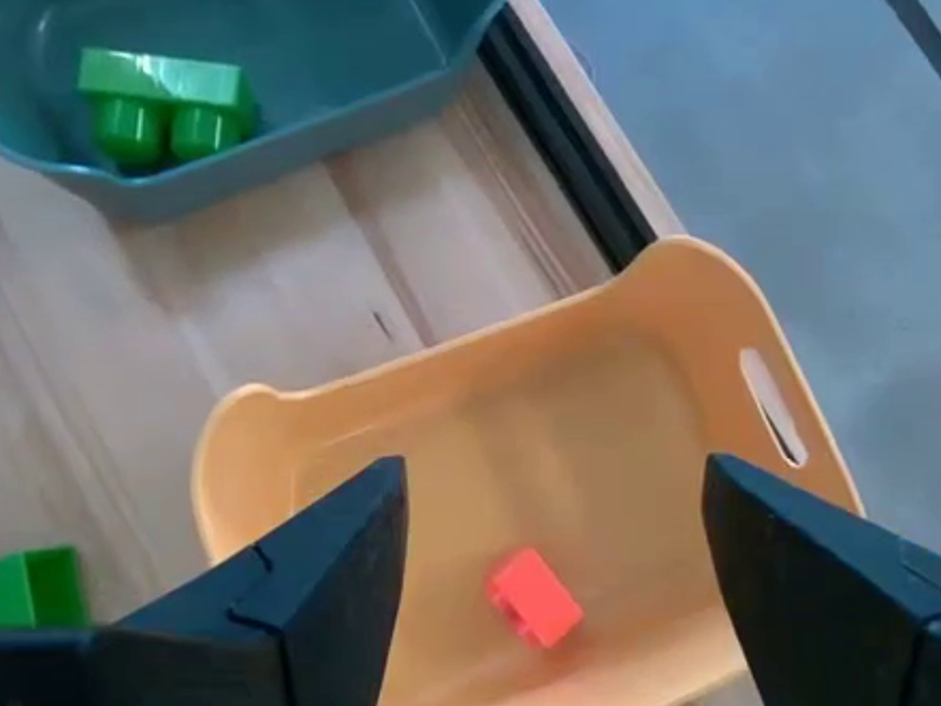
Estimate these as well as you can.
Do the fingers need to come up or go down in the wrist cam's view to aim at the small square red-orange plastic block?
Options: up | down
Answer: down
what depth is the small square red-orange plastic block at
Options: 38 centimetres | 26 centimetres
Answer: 26 centimetres
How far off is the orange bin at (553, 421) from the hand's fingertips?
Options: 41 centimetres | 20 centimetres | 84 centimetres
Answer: 20 centimetres
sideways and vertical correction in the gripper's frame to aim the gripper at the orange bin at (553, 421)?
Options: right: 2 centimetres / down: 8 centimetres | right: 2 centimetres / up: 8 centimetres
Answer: right: 2 centimetres / down: 8 centimetres
